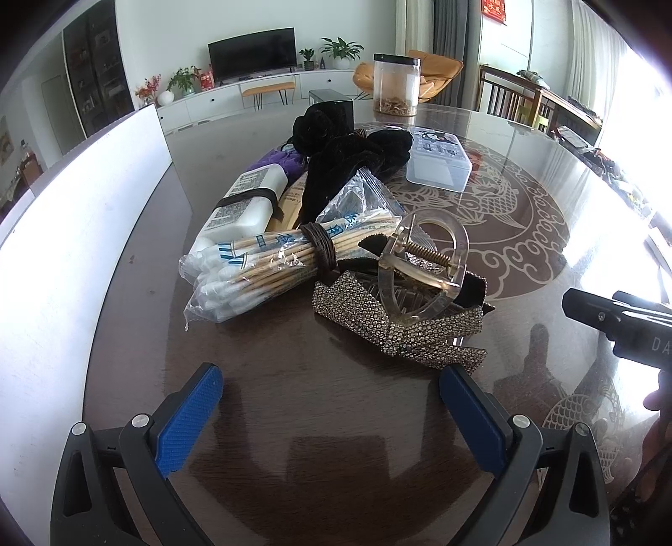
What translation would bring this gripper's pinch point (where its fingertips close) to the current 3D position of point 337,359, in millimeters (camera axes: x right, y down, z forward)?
(4, 0, 2)

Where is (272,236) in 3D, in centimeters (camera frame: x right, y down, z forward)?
(-3.1, -3.1, 13.8)

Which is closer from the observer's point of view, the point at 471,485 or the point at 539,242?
the point at 471,485

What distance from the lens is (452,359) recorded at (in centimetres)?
11.3

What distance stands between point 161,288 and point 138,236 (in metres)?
0.098

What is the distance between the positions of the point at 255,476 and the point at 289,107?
604 millimetres

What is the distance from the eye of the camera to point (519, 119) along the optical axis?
1.442 meters

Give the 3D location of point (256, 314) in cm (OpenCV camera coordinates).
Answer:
(-4.4, 1.3, 15.1)

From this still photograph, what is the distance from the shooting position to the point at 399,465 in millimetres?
99

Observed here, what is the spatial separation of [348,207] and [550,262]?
193mm

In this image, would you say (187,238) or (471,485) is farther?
(187,238)

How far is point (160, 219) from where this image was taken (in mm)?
221

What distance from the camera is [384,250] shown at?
108 mm

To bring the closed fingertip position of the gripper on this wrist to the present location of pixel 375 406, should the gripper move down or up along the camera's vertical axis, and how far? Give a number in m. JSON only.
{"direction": "down", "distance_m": 0.021}

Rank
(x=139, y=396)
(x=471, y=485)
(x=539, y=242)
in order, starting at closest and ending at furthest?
(x=471, y=485)
(x=139, y=396)
(x=539, y=242)

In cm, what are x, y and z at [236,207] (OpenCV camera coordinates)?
(-7.1, -6.6, 18.1)

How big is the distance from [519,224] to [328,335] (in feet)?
0.721

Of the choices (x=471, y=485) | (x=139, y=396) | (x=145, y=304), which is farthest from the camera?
(x=145, y=304)

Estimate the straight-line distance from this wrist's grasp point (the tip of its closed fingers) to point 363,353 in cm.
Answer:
1.9

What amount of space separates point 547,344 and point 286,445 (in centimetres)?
17.6

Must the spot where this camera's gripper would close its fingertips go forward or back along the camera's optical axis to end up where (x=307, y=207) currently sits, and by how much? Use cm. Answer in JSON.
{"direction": "forward", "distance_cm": 5.4}

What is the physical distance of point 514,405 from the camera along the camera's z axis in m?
0.109

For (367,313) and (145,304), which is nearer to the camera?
(367,313)

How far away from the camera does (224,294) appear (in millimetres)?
126

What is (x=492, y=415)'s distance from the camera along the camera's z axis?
0.068 m

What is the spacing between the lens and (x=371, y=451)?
0.342 ft

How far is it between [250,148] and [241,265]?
0.271 meters
